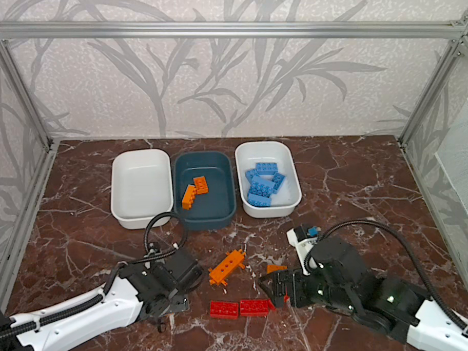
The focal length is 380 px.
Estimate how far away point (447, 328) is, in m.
0.50
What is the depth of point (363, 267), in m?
0.59
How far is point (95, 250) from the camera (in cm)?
98.5
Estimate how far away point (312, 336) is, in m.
0.84
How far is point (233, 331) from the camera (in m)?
0.85
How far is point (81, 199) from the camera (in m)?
1.09
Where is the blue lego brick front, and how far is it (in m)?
(277, 178), 1.104 m
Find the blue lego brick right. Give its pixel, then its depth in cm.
(253, 177), 108.1 cm
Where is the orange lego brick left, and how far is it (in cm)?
(189, 196), 105.1 cm
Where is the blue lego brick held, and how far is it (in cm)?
(267, 169), 113.1 cm
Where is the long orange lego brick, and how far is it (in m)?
(232, 260), 0.943 m
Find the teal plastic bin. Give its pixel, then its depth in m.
(210, 211), 1.076 m
